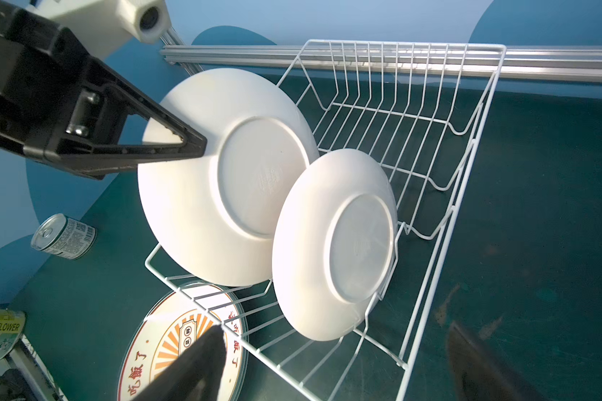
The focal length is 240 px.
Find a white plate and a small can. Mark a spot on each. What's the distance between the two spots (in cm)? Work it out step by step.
White plate: at (212, 199), depth ≈ 19.8 cm
Small can: at (63, 237), depth ≈ 49.2 cm
Offset in the image plane ≈ 45.2 cm
Depth offset = 49.2 - 19.8 = 29.4 cm
Distance = √(offset in the image plane² + depth offset²) = √(45.2² + 29.4²) = 53.9 cm
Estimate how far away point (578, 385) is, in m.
0.243
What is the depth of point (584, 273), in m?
0.282
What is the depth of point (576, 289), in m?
0.278
